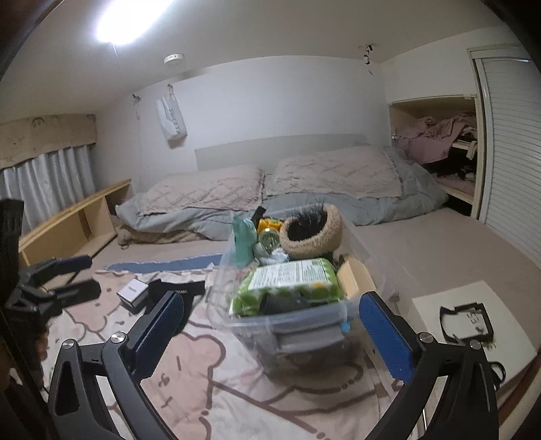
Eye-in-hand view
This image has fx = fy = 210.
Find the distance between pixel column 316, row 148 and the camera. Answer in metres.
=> It's about 1.250 metres away.
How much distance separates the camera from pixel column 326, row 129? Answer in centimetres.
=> Looks like 121.5 centimetres.
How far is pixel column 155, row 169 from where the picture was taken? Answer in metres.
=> Somewhere near 1.244 metres.
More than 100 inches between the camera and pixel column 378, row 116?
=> no
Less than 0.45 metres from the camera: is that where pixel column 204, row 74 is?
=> no
